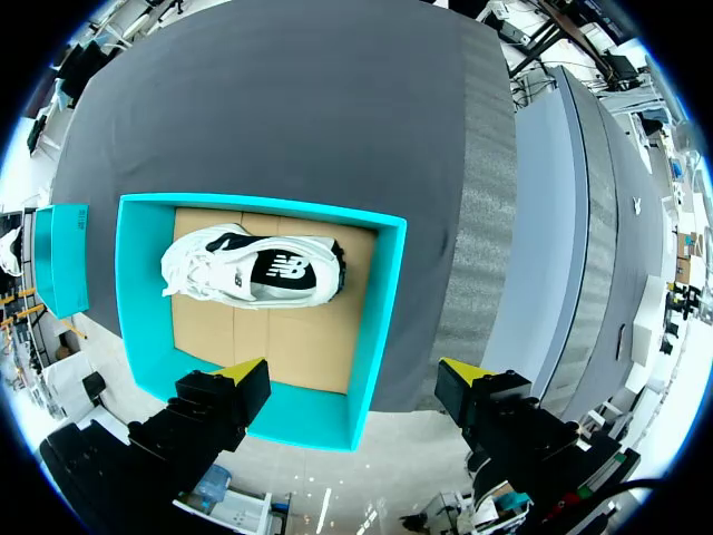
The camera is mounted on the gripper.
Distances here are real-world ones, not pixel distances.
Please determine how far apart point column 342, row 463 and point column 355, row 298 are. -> 173.7 cm.
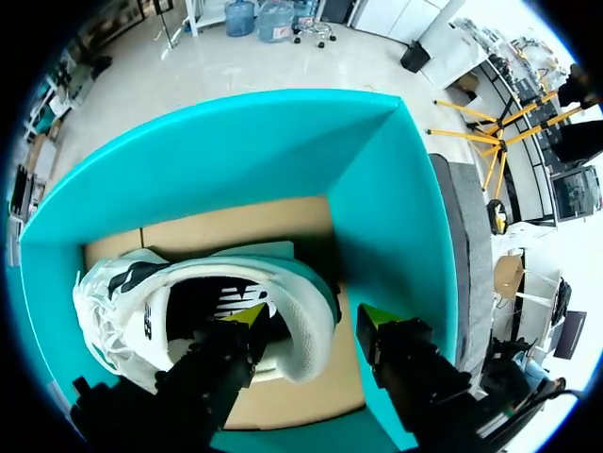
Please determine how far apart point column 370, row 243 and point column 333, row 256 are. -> 6.9 cm.
